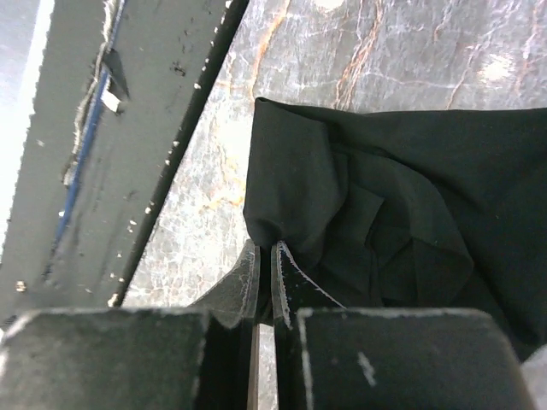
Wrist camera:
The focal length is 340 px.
How far across, left or right, is the black fabric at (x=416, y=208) from the jaws, in cm? Answer: Roughly 5.8 centimeters to the right.
i need the depth for the black fabric
Measure in cm. Answer: Depth: 12.9 centimeters.
